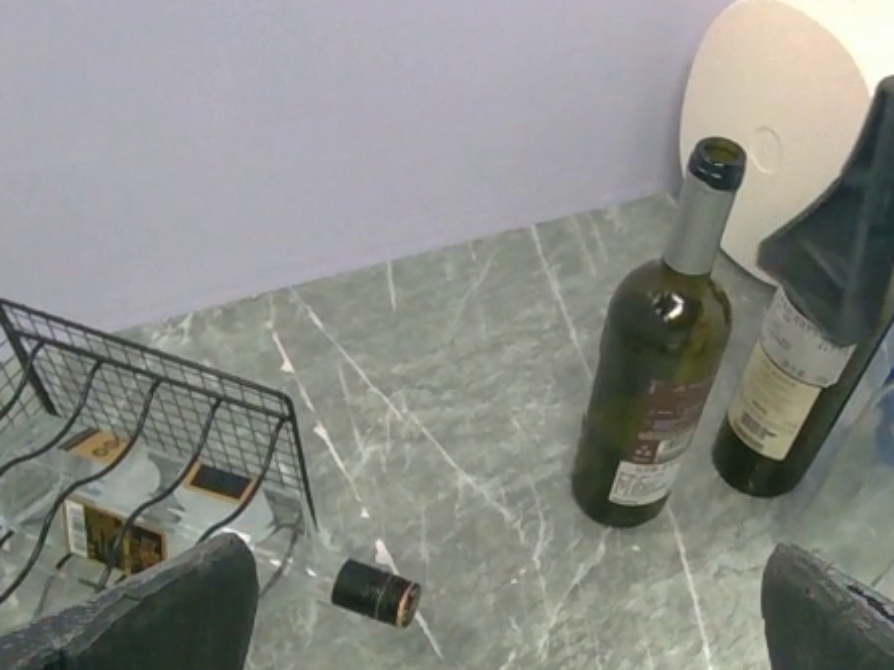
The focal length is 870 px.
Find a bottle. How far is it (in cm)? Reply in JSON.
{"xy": [666, 321], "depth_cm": 49.4}
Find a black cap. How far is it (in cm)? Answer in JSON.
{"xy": [376, 594], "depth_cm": 51.3}
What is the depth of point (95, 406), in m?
0.56
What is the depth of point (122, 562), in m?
0.52
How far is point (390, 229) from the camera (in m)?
0.78
